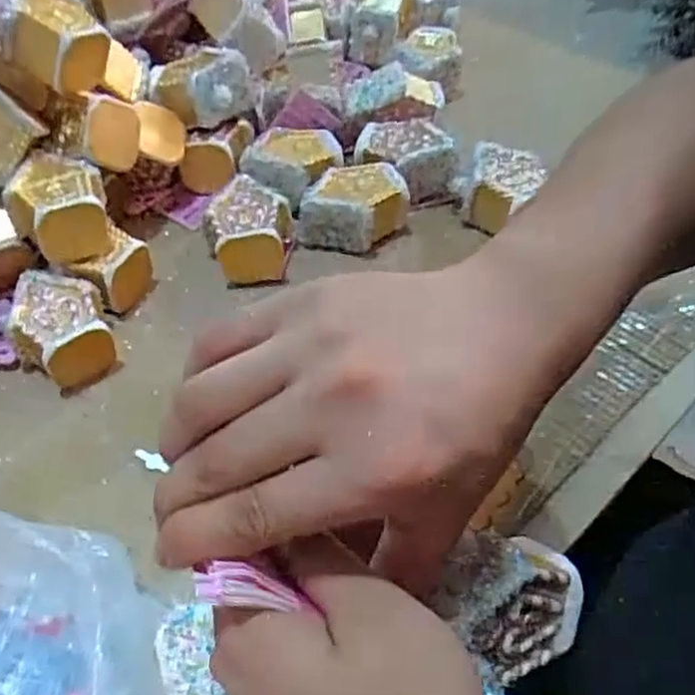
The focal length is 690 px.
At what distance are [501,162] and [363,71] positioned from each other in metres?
0.230

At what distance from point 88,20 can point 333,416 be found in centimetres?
43.7

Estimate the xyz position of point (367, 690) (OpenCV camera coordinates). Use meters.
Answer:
(0.005, 0.101, 0.196)

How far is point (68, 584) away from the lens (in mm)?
323

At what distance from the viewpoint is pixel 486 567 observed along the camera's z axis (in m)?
0.295

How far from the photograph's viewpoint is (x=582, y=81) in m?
0.840

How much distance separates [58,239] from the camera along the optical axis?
18.80 inches

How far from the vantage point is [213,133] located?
601 mm

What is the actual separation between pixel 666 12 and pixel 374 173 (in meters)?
1.975

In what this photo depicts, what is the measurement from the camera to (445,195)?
619 mm

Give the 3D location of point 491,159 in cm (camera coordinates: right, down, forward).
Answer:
(11.5, -15.3, 59.4)

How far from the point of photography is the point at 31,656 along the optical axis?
1.112 feet

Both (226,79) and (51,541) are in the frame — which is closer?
(51,541)

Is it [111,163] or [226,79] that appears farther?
[226,79]

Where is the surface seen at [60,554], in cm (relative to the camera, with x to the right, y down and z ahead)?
(-14.4, 10.4, 32.3)

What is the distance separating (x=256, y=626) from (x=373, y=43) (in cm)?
67.0

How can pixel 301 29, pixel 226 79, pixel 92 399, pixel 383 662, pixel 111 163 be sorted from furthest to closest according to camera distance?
pixel 301 29 → pixel 226 79 → pixel 111 163 → pixel 92 399 → pixel 383 662

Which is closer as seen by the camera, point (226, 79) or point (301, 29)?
point (226, 79)

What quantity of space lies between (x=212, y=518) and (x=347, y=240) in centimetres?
39.2

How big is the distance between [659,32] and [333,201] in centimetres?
201.1

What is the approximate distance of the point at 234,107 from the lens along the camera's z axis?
59.2 cm

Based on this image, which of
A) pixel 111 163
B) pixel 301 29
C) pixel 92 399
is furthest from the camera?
pixel 301 29

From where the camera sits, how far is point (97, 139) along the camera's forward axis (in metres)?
0.505
